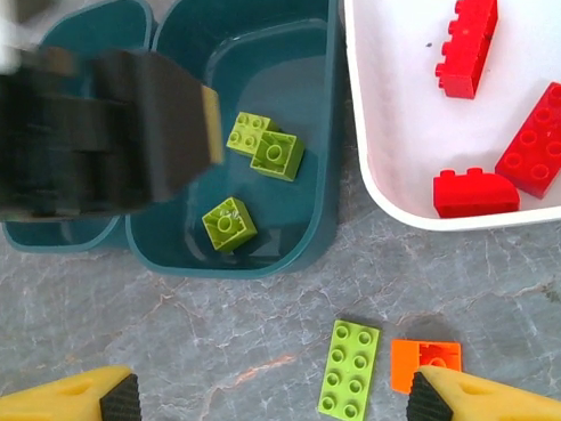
Q: Report the white tub seen at <404, 86>'s offset above or below the gripper's aim line in the gripper's own frame. Answer in a sentence.
A: Go 0.6 inches up.
Q: sideways offset the white tub seen at <404, 86> vs gripper
Answer in a sentence.
A: It comes to 3.9 inches to the right.
